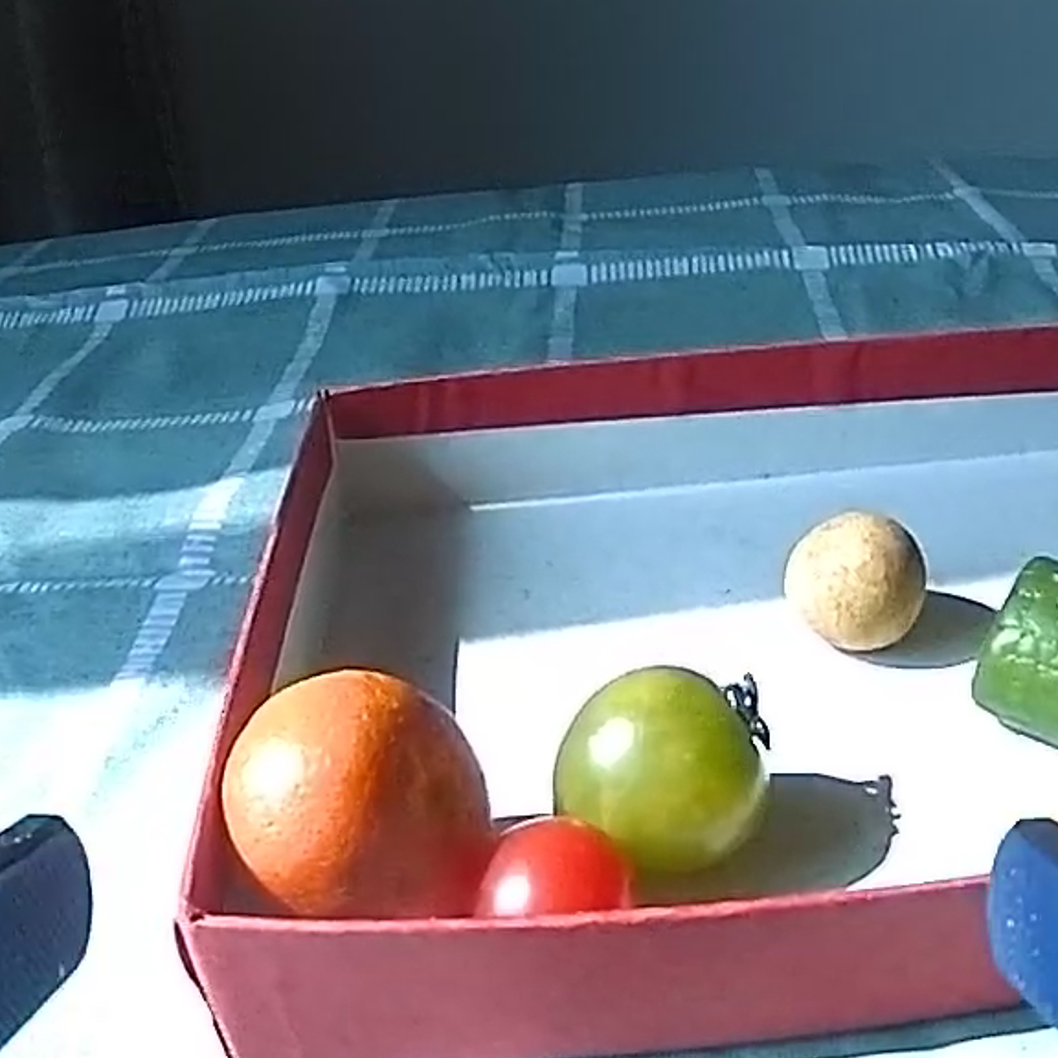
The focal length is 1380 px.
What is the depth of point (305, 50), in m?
1.248
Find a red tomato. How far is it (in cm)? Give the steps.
Location: (553, 867)
Edges: (487, 869), (627, 862)
Apparent size = √((627 − 487)² + (869 − 862)²) = 140 px
Real size ≈ 2.0 cm
Depth = focal length × real size ÷ apparent size = 1380 × 2.0 ÷ 140 = 19.7 cm
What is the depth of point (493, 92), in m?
1.219
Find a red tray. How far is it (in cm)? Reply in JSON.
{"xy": [522, 535], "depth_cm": 33.0}
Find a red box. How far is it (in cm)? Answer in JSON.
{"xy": [829, 957], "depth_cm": 17.3}
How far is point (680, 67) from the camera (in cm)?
116.1
